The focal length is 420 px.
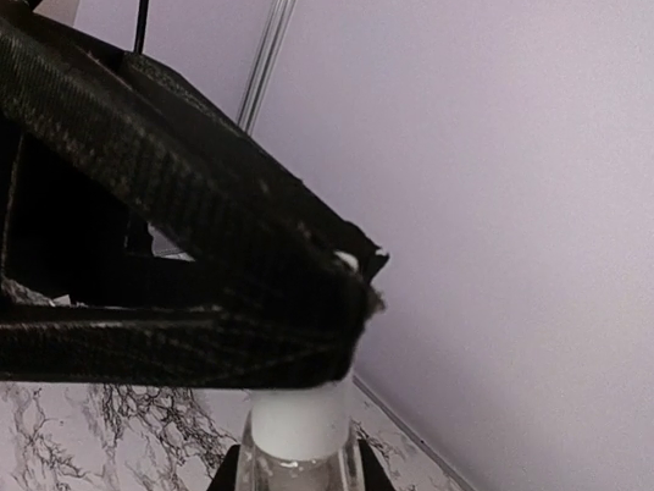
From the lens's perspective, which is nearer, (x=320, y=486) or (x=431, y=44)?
(x=320, y=486)

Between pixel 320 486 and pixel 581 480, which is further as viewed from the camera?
pixel 581 480

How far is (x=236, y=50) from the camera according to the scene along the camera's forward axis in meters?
0.761

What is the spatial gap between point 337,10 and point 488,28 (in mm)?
297

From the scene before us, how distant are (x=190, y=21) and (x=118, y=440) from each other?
0.685 metres

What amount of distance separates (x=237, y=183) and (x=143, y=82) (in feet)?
0.184

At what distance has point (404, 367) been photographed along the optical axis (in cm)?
68.8

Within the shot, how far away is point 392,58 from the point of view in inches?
25.10

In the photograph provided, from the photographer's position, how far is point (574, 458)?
49.6 centimetres

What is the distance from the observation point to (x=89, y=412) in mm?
467

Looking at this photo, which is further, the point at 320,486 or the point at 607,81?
the point at 607,81

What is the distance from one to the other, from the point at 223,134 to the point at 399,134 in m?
0.605

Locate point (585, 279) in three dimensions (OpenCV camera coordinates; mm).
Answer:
(342, 43, 485)

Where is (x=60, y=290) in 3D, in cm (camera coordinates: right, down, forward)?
(-7.1, 1.2, 9.7)

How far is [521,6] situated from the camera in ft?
1.595

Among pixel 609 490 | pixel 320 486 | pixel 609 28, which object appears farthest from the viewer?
pixel 609 490

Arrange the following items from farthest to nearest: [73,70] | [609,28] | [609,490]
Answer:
[609,490] → [609,28] → [73,70]

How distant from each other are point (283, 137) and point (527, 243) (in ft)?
1.654

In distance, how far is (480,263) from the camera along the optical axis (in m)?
0.585

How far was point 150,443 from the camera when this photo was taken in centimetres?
47.2

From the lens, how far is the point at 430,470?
599 millimetres

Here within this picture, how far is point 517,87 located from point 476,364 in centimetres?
40.7

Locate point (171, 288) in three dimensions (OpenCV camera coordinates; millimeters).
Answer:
(-36, 10, 94)
